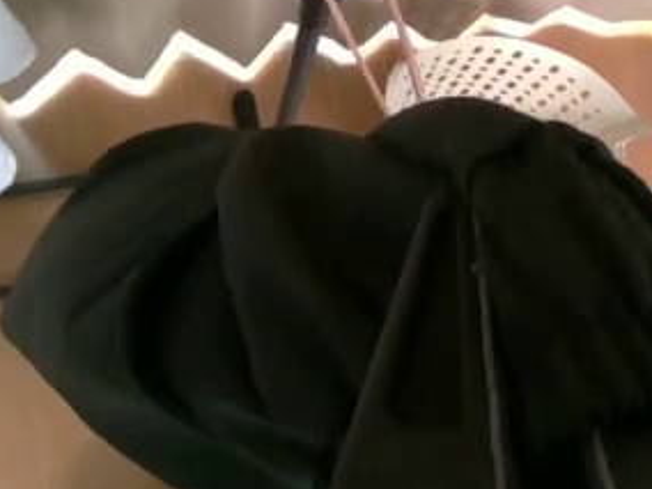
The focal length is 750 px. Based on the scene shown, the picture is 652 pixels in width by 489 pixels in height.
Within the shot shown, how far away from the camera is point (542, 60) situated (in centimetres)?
121.8

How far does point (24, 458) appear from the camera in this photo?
1292 mm

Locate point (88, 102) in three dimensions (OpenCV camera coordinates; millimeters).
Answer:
(-410, -252, 1409)

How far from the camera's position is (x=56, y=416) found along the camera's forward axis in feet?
4.262

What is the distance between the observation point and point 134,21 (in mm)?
1171

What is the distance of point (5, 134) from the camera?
4.482 feet

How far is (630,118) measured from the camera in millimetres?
1185

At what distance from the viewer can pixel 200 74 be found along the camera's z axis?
145.4 centimetres

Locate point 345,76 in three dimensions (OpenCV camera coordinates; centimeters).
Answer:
(4.3, -33.1, 149.6)

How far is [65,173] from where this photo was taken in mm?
1367

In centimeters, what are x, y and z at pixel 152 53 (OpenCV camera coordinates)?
(-29.0, -32.8, 135.3)

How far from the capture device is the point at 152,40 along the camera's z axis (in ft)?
4.260
